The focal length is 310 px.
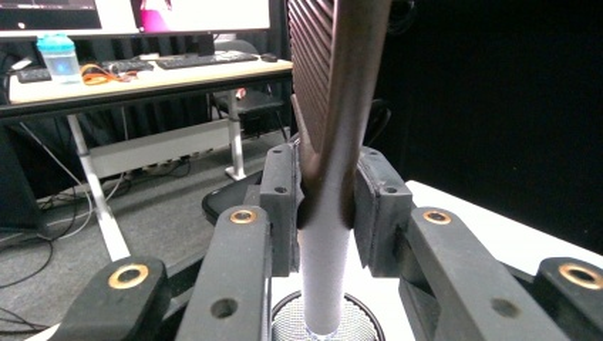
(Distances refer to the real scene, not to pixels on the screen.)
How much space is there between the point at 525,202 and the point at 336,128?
4.081 ft

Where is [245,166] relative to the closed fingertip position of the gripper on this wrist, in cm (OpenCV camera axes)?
(-37.4, -2.8, 193.2)

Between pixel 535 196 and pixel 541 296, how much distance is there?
3.966ft

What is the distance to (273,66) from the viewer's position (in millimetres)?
1291

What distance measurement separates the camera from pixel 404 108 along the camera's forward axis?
136.5cm

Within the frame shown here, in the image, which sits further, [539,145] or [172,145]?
[172,145]

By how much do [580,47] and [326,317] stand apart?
1.106 meters

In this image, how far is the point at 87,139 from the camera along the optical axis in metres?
1.609

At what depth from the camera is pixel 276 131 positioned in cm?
252.7

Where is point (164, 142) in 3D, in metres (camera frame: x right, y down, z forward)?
(-0.692, -0.139, 1.564)

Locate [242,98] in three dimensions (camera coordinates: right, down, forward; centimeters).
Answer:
(-39.1, -48.4, 208.8)

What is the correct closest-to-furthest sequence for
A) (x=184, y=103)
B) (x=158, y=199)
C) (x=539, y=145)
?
(x=539, y=145) < (x=158, y=199) < (x=184, y=103)

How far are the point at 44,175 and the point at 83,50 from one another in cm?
63.1

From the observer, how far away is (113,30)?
1292 mm

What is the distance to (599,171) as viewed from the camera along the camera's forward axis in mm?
870

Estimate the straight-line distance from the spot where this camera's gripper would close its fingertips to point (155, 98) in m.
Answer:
0.956

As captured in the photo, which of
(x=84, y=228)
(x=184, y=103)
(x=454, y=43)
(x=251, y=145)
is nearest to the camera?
(x=454, y=43)

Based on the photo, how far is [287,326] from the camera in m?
0.238

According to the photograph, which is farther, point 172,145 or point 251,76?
point 172,145

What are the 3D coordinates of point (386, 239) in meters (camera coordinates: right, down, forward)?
(0.024, 0.019, 0.085)

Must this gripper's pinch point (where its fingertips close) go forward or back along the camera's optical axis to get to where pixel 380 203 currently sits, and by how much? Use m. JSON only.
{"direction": "back", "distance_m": 0.031}

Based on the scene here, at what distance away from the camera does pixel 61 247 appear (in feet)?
4.425

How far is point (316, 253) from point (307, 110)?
4.7 centimetres

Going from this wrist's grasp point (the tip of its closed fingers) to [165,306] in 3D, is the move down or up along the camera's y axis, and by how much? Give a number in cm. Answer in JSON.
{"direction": "down", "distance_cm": 2.1}

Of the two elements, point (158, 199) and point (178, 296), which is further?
point (158, 199)

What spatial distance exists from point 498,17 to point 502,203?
2.083ft

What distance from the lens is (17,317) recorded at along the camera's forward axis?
1052mm
